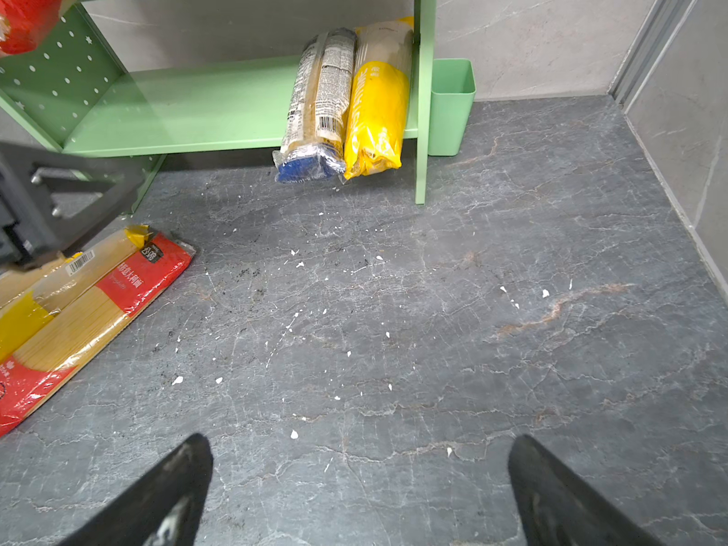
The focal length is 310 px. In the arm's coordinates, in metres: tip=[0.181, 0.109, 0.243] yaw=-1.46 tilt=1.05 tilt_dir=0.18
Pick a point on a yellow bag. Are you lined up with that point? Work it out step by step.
Yellow bag: pixel (382, 89)
Spot straight below the gripper: (387, 472)
Error right in the image ≈ 0.018 m
Error up in the image ≈ 0.326 m
Image right, in the arm's axes = (cos(yaw), sin(yaw)) = (cos(-1.46), sin(-1.46)) = (0.111, -0.994)
Image up, in the arm's axes = (-sin(yaw), cos(yaw)) = (0.994, 0.111)
Move = error right × image right + error up × image up = 0.018 × (0.111, -0.994) + 0.326 × (0.994, 0.111) = (0.326, 0.018) m
Target = tip + move = (0.181, 0.109) + (0.326, 0.018) = (0.507, 0.127) m
Length of the move = √(0.326² + 0.018²) = 0.326 m
Lined up (within 0.02 m)? 0.326 ≥ 0.02, so no
